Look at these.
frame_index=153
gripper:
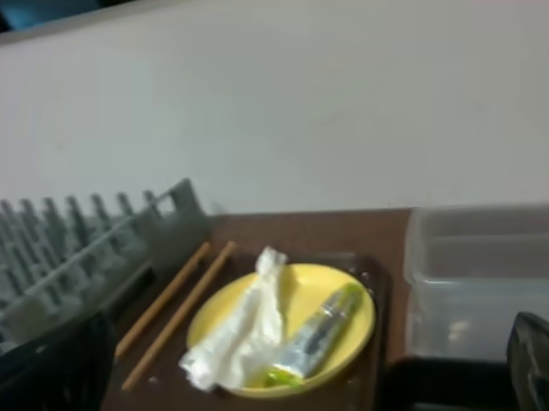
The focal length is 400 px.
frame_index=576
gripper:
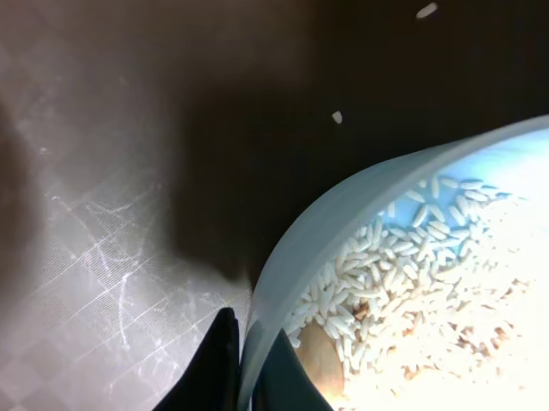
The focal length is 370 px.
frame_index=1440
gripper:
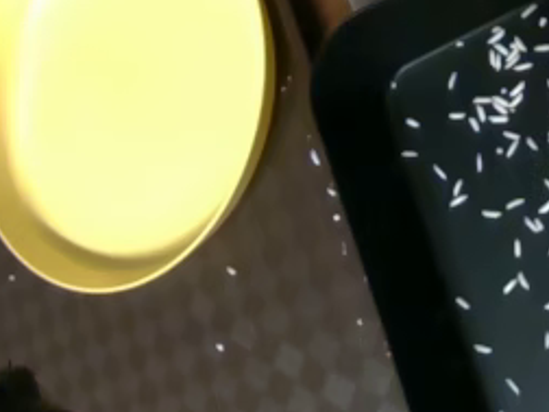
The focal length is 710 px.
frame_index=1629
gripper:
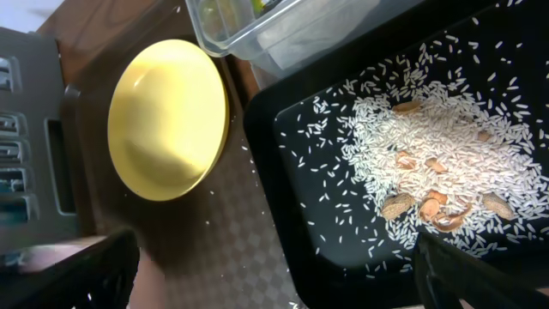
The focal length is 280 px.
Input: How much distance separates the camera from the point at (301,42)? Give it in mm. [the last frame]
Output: 227mm
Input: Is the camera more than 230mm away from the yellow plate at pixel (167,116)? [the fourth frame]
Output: Yep
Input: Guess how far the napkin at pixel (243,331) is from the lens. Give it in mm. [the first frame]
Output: 392mm
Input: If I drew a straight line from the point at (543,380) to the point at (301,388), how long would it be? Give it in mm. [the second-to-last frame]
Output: 99mm
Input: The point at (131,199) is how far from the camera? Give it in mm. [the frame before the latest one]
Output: 339mm
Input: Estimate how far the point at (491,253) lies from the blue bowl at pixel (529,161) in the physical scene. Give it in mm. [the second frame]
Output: 27mm
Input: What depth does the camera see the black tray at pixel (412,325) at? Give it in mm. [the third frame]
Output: 245mm
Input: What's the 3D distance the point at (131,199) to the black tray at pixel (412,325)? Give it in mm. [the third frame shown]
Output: 153mm
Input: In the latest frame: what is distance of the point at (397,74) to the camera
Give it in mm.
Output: 223mm
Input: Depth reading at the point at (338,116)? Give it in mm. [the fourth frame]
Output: 243mm
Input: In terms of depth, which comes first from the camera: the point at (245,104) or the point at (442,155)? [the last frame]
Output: The point at (442,155)
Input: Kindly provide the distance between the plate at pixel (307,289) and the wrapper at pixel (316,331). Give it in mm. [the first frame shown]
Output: 96mm
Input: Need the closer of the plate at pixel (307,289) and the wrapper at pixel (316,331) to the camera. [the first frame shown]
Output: The wrapper
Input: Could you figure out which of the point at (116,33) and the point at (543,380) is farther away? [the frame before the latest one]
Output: The point at (116,33)
